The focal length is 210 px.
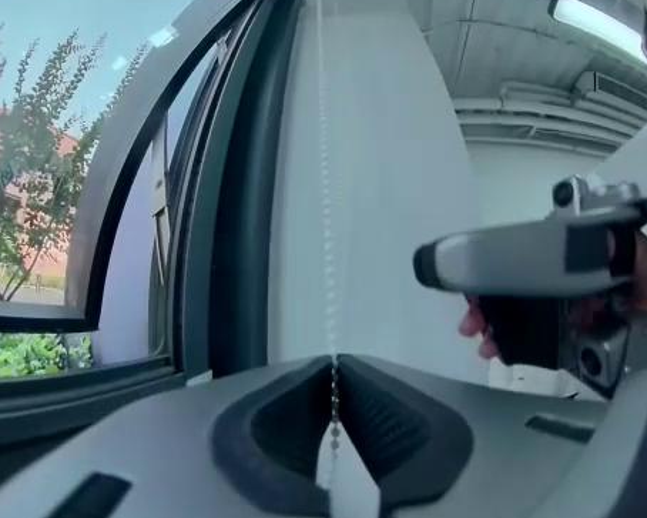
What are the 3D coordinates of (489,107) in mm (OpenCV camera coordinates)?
(1306, -1189, 1201)

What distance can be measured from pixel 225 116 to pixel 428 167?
0.235m

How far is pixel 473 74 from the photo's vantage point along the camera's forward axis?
3.841ft

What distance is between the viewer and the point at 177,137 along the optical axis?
27.3 centimetres

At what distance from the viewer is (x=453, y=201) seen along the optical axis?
191 mm

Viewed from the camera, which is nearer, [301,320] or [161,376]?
[161,376]

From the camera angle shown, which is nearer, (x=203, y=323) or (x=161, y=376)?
(x=161, y=376)

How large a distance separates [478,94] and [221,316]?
235.7 centimetres

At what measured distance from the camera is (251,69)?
0.253m

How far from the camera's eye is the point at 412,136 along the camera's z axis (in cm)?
21.4

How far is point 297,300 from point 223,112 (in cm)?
22.8

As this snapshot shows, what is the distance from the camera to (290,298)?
22.7 centimetres

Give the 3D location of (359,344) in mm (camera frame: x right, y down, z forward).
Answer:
(35, 84, 199)

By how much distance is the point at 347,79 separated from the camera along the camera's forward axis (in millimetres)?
252

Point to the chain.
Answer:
(325, 174)

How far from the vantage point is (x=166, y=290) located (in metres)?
0.174

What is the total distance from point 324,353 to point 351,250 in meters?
0.108

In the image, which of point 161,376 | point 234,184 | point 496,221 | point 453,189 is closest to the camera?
point 161,376
